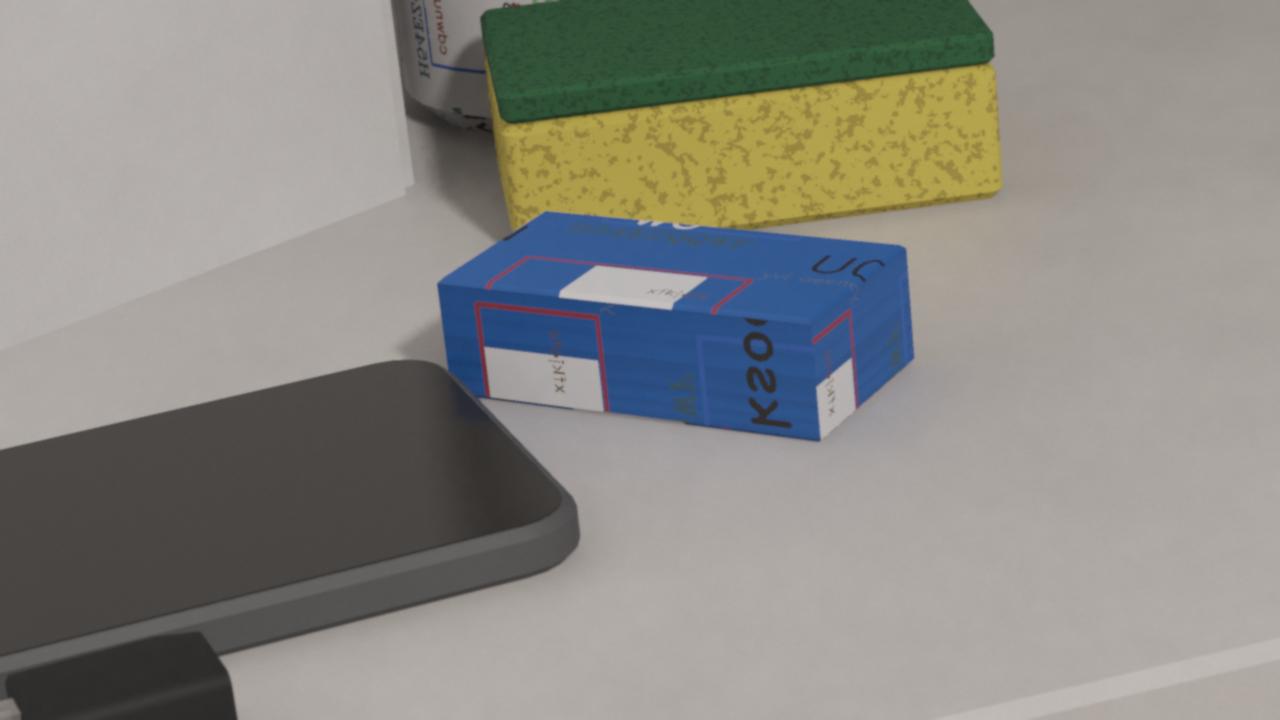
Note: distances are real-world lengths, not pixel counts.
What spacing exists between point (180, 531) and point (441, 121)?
215mm

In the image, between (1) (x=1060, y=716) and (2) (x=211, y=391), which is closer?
(1) (x=1060, y=716)

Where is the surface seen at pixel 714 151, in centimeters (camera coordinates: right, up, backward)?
(1.3, 3.8, -59.1)

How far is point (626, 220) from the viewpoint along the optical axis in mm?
548

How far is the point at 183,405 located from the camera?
0.547 meters

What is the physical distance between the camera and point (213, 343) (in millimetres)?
572

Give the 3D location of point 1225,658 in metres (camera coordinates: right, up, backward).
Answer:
(0.077, -0.039, -0.430)

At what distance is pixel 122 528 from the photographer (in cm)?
48.2

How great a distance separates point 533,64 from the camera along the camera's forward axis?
59.8 centimetres

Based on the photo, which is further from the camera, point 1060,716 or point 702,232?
point 702,232

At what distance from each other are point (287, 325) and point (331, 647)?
0.130 m

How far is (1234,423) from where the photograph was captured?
1.632 feet

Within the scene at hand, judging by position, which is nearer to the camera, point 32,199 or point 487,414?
point 487,414

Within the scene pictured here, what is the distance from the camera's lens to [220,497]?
48.9cm

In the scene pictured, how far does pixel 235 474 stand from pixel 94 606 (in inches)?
1.76

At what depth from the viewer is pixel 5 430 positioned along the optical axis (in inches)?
21.42

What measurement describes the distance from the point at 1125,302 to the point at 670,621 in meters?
0.129
